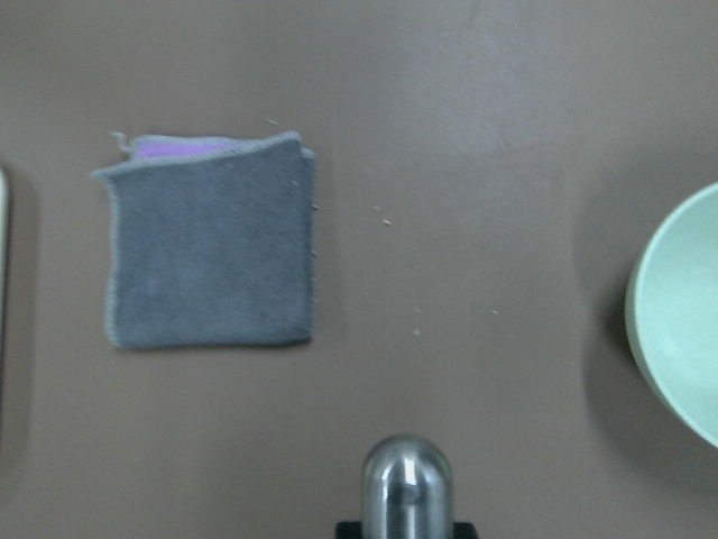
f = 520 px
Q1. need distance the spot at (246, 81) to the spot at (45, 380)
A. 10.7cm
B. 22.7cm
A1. B. 22.7cm

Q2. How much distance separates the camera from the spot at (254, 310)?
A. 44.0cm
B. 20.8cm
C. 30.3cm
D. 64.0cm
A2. C. 30.3cm

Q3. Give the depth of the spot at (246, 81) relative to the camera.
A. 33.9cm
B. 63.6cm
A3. A. 33.9cm

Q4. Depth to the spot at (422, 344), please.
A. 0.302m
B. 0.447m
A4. A. 0.302m

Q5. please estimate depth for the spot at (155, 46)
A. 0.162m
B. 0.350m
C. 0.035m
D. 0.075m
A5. B. 0.350m

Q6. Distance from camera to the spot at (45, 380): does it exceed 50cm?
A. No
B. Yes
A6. A. No

